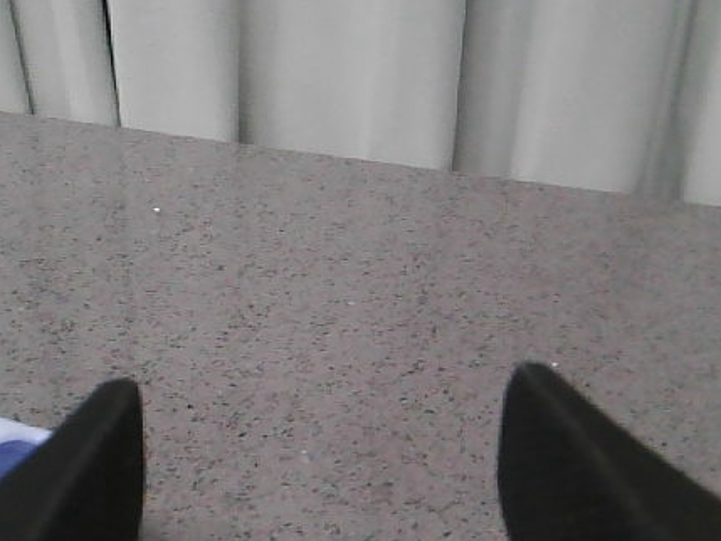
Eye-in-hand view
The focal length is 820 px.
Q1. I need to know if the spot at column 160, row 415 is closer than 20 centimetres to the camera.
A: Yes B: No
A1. B

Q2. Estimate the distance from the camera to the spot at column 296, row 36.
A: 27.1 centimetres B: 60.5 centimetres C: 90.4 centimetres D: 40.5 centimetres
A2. B

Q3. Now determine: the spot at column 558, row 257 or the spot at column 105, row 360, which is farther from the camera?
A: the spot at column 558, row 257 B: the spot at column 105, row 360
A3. A

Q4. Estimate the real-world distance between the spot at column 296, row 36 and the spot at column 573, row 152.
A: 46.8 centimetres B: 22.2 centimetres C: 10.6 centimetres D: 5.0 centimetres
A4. B

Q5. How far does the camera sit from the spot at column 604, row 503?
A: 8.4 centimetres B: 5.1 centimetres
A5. A

